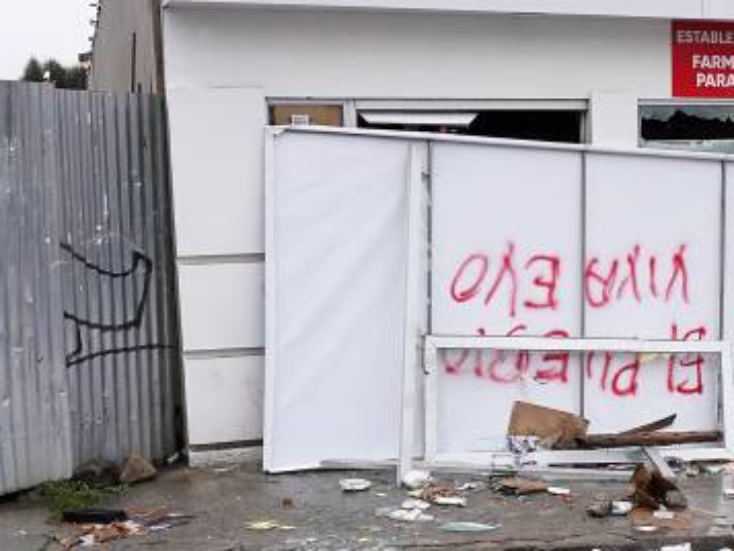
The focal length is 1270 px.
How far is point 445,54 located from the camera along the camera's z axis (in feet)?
28.7

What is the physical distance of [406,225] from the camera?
8305 millimetres

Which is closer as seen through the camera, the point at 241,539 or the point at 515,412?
the point at 241,539

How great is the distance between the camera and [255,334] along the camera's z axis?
855 cm

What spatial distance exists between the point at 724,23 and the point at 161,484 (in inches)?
199

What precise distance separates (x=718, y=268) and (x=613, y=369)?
1.07 m

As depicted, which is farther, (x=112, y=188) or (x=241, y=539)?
(x=112, y=188)

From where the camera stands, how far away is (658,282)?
8.69 metres

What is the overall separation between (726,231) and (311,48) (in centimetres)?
310

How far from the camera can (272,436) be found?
8268mm

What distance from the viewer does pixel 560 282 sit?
28.0 feet

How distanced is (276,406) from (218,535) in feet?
4.57

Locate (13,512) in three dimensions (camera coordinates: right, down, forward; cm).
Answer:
(-200, 137, 770)

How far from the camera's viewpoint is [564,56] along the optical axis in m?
8.92

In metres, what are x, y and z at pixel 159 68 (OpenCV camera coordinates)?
(-1.36, -1.39, 9.06)

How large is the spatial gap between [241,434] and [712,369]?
10.7 feet

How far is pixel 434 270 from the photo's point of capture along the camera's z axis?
8366 millimetres

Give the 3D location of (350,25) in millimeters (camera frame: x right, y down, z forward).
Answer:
(-87, -1643, 8635)

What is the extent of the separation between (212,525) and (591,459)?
2540 millimetres

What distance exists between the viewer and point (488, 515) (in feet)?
24.0
